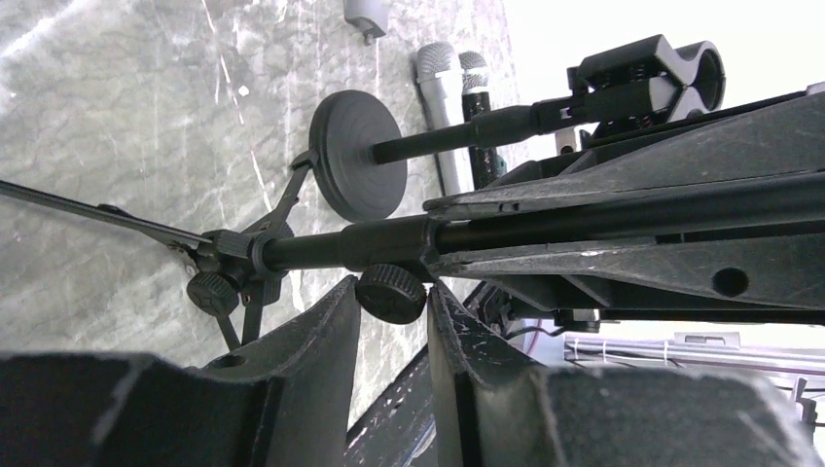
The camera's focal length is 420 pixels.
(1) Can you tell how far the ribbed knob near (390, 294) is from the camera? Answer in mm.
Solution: That's 126 mm.
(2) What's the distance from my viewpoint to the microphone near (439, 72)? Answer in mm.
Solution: Roughly 418 mm from the viewpoint.
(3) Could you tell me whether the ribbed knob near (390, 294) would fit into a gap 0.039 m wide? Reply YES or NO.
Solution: YES
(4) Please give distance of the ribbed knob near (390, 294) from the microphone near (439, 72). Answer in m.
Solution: Best guess: 0.34 m.
